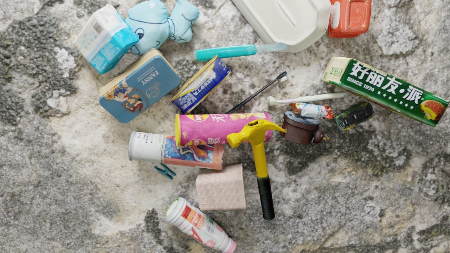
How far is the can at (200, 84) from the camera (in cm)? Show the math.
Opposite edges: (177, 107), (224, 63)
Physical span parallel to the image plane: about 14.3 cm
Apparent span = sqrt((224 - 177)^2 + (107 - 63)^2) = 64 px
Focal length: about 320 px
Depth = focal length * physical span / apparent span = 320 * 14.3 / 64 = 71.5 cm
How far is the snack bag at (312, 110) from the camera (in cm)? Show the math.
Opposite edges: (291, 108), (334, 113)
Physical span parallel to the image plane: about 10.0 cm
Apparent span = sqrt((334 - 291)^2 + (113 - 108)^2) = 43 px
Depth = focal length * physical span / apparent span = 320 * 10.0 / 43 = 74.4 cm
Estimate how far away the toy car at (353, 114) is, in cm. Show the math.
Opposite edges: (336, 125), (372, 106)
Physical span parallel to the image plane: about 9.5 cm
Apparent span = sqrt((372 - 336)^2 + (125 - 106)^2) = 41 px
Depth = focal length * physical span / apparent span = 320 * 9.5 / 41 = 74.1 cm
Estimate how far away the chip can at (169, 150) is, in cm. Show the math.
Opposite edges: (129, 145), (222, 155)
Physical span parallel to the image plane: about 22.1 cm
Apparent span = sqrt((222 - 129)^2 + (155 - 145)^2) = 94 px
Depth = focal length * physical span / apparent span = 320 * 22.1 / 94 = 75.2 cm
